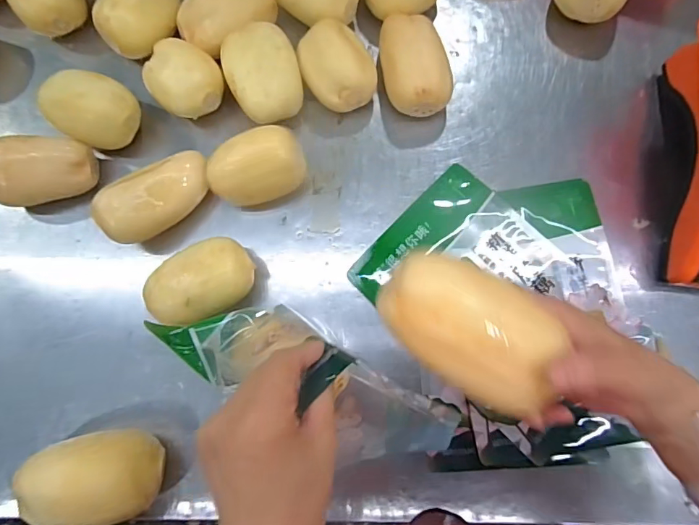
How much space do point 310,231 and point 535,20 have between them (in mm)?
418

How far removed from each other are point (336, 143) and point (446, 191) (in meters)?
0.15

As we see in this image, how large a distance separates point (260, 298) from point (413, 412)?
0.779 feet

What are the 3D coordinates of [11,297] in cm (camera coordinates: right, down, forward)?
(-39.7, 4.0, 56.6)

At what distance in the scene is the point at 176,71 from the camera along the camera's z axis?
0.54 meters

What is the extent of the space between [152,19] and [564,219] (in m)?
0.57

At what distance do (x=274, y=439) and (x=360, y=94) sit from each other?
0.43m

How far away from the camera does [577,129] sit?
1.851 ft

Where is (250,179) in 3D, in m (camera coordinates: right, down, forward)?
(-0.114, -0.097, 0.533)

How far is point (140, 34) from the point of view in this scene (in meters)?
0.58

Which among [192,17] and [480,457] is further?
[192,17]

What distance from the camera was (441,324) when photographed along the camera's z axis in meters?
0.26

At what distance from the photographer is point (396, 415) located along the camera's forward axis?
1.343 feet

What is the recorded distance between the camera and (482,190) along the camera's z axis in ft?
1.79

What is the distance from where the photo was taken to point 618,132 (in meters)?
0.56

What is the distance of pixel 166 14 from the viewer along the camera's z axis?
582 mm

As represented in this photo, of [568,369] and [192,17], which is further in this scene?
[192,17]

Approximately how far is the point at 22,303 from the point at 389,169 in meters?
0.46

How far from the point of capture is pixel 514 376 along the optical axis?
0.886ft

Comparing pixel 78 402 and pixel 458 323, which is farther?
pixel 78 402

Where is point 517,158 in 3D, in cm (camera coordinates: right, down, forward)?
(21.3, -13.3, 56.2)

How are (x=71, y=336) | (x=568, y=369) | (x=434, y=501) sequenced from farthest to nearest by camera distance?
(x=71, y=336) > (x=434, y=501) > (x=568, y=369)

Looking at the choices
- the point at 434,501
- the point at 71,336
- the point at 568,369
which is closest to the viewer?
the point at 568,369
